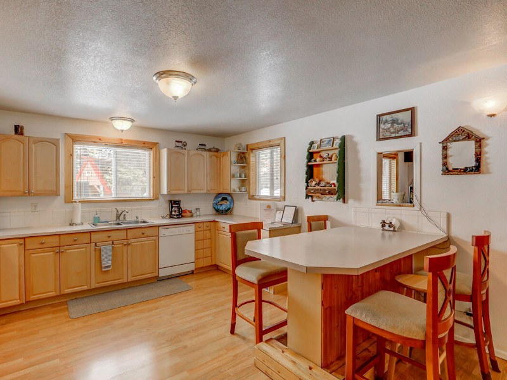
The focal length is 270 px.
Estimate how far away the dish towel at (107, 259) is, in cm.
372.1
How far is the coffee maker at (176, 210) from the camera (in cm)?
489.8
